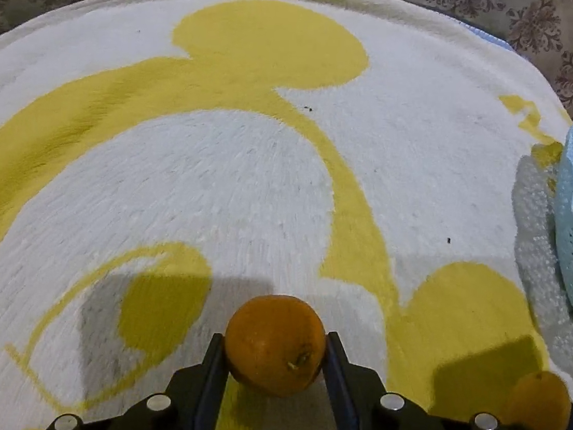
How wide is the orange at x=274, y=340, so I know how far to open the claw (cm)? around 3.5 cm
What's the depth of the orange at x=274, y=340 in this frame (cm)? around 10.3 cm
